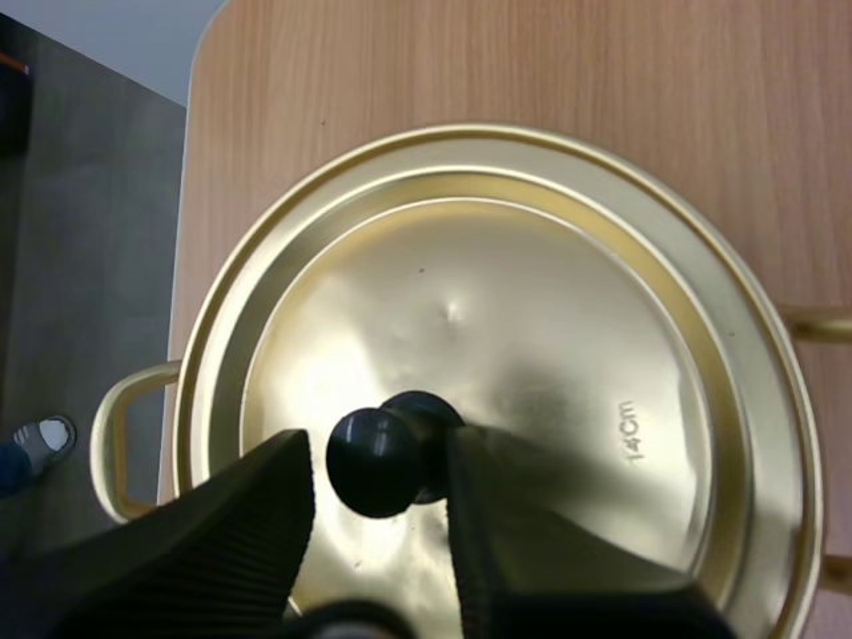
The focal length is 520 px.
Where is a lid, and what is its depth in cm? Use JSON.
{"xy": [643, 433], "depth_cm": 12.4}
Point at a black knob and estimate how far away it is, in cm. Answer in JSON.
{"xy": [386, 459], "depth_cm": 10.8}
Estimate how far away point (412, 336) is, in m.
0.14
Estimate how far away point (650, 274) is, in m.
0.12
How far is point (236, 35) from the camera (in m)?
0.28
